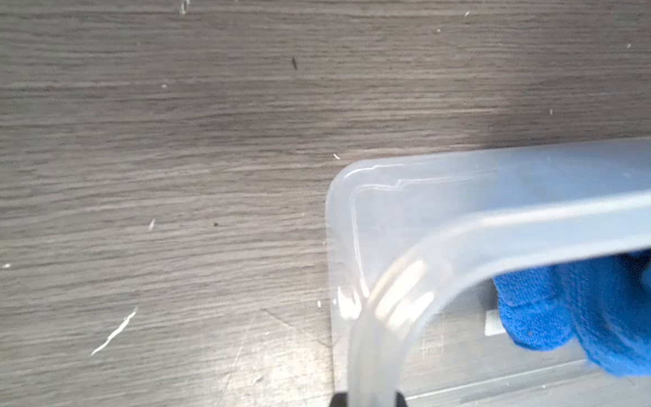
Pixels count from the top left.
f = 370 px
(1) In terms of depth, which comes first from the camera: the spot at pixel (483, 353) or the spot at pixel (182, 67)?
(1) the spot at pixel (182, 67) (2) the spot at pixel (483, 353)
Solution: 1
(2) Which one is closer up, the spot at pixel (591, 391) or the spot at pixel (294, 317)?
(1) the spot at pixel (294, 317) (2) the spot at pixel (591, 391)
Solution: 1
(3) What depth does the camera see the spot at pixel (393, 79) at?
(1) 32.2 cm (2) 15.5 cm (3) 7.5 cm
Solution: 2
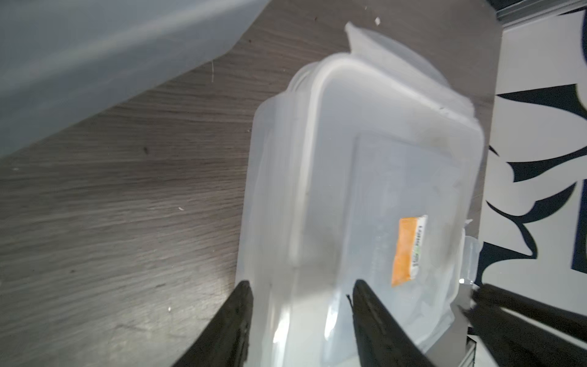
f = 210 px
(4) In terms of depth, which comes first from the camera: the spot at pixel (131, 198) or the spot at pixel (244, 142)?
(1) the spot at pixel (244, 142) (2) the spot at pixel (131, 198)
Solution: 2
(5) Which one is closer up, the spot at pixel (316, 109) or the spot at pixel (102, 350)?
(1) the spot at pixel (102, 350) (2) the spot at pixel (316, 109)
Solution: 2
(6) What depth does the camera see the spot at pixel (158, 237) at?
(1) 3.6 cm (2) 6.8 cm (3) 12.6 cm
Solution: 3
